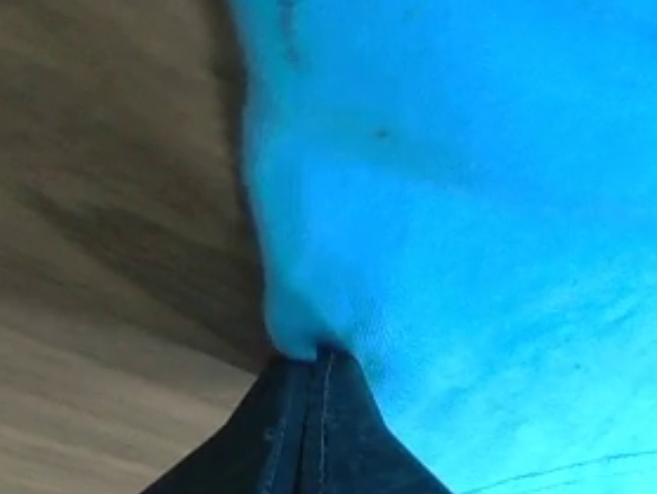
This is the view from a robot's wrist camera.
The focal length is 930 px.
> Find the depth of the spot at [275, 232].
It's about 0.121 m away.
> Give me the direct distance from the spot at [275, 232] to the spot at [317, 405].
I get 0.023 m.
> Which one is closer to the lens, the spot at [109, 367] or the spot at [655, 398], in this image?
The spot at [109, 367] is the nearer one.
> What's the spatial distance between the spot at [88, 452] and the spot at [109, 367]?
It comes to 0.025 m.
> Depth of the spot at [88, 452] from the viewer?
About 0.156 m from the camera.
> what depth is the spot at [317, 405] at
It's 0.115 m away.
> Measure the straight-line distance from the spot at [568, 109] to the spot at [655, 398].
Just about 0.085 m.
